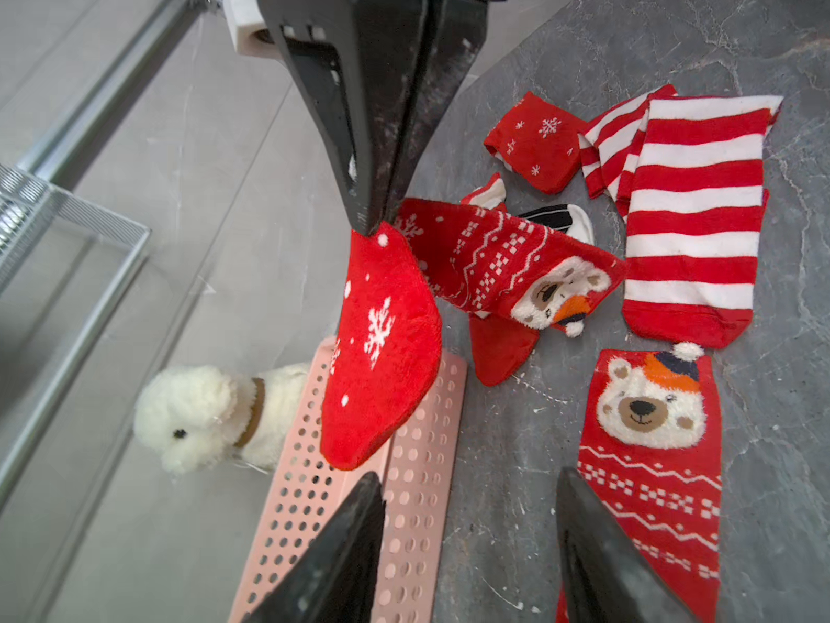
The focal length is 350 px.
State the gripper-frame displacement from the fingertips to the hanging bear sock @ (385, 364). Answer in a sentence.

Shift 2.8 centimeters to the left, 1.4 centimeters up and 3.4 centimeters forward.

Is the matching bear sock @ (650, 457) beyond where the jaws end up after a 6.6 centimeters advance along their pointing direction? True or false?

True.

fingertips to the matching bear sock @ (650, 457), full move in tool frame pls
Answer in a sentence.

The TCP reaches the matching bear sock @ (650, 457) after a tool-frame translation of 11.0 centimeters to the right, 8.8 centimeters down and 8.4 centimeters forward.

